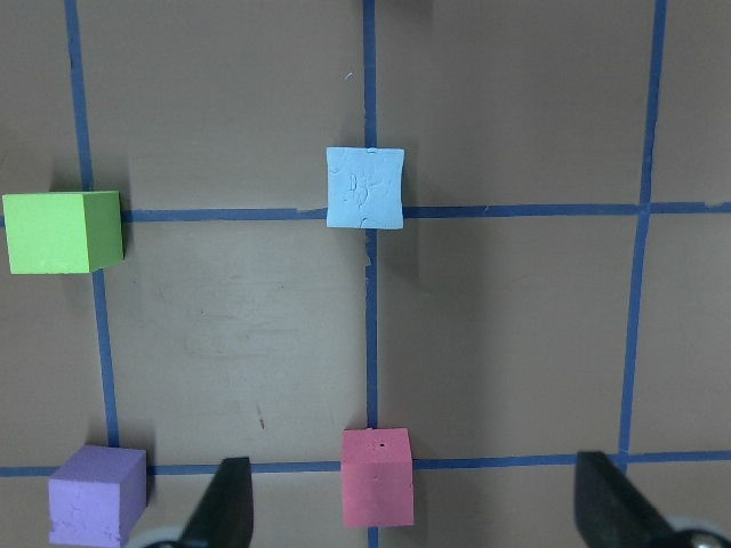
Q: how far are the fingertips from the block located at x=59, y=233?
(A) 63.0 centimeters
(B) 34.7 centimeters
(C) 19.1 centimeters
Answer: B
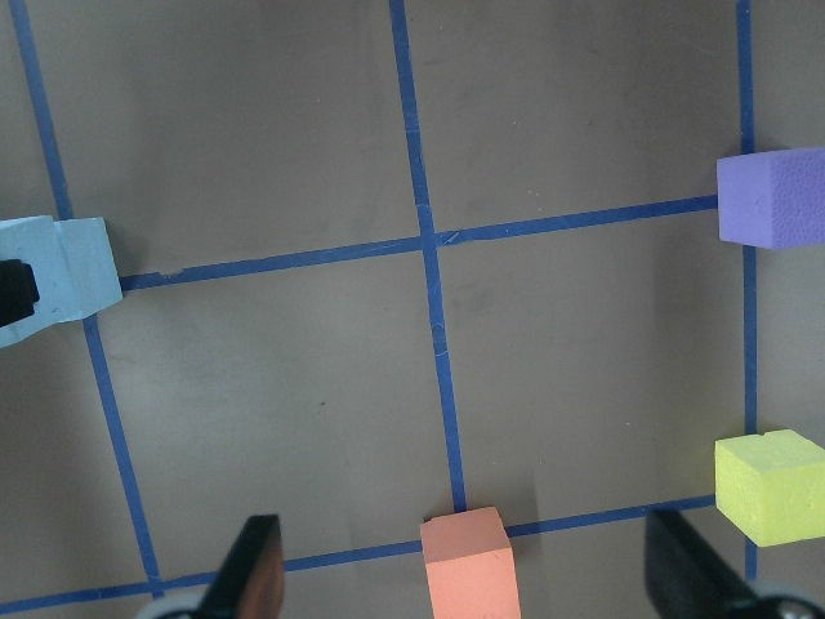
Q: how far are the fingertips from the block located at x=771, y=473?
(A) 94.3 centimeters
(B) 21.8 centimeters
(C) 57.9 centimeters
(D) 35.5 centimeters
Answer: D
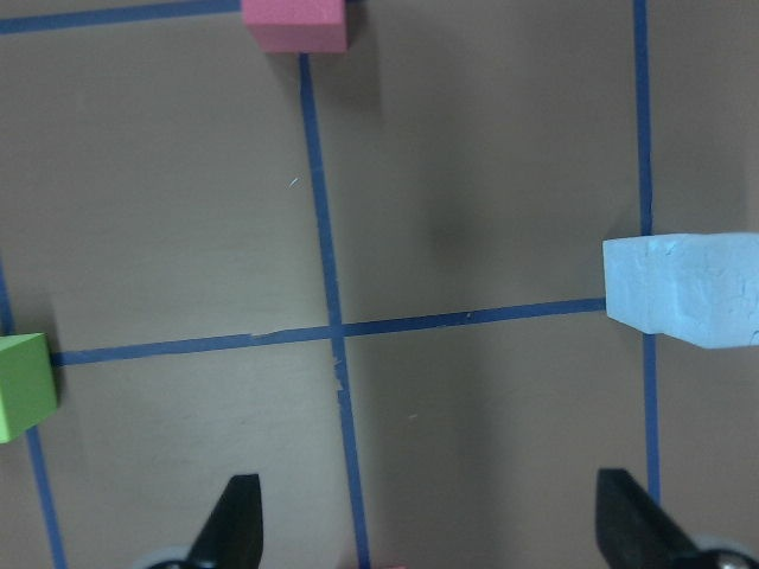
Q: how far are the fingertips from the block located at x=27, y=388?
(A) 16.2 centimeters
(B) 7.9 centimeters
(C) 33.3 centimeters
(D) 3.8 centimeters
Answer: C
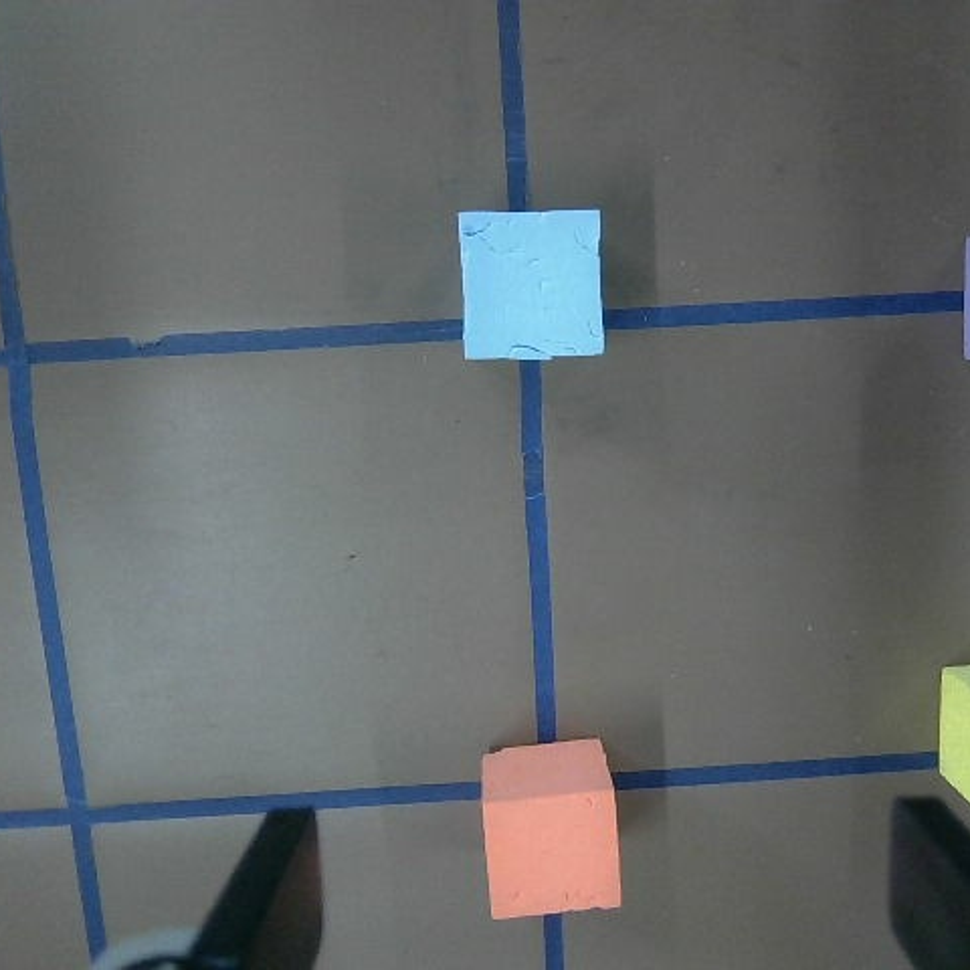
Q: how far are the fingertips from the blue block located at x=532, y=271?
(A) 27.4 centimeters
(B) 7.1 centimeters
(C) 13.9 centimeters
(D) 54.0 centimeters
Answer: A
